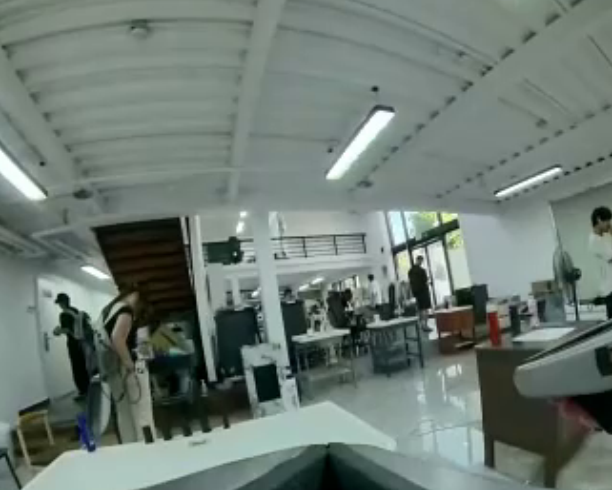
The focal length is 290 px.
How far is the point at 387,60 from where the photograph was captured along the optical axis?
6.677ft

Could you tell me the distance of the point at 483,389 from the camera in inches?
49.76

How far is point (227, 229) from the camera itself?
17.523ft

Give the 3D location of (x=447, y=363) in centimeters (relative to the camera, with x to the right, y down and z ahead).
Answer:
(208.9, 169.7, 368.4)

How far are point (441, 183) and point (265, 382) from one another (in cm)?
400.1

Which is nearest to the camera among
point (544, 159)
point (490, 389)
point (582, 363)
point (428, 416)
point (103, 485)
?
point (582, 363)

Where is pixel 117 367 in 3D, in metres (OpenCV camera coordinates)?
(-1.438, 0.853, 1.830)

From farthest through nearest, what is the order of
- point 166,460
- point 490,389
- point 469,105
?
1. point 469,105
2. point 490,389
3. point 166,460

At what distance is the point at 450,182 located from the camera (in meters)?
4.41

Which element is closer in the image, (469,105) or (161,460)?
(161,460)

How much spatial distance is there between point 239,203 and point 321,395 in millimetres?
2740

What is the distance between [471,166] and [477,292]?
8.446ft

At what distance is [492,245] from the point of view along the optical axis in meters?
5.20

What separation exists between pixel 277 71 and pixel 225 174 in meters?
1.64

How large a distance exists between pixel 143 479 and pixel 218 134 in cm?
271.4

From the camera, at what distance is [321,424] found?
1123mm

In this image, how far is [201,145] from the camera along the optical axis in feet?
9.22

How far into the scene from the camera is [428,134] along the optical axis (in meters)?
2.91

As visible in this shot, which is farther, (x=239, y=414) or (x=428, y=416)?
(x=239, y=414)

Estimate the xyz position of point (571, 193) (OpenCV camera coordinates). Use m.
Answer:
(4.851, -1.192, 4.186)

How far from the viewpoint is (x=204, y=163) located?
10.279ft

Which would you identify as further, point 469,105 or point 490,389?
point 469,105

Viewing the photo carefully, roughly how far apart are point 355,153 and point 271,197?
1600mm
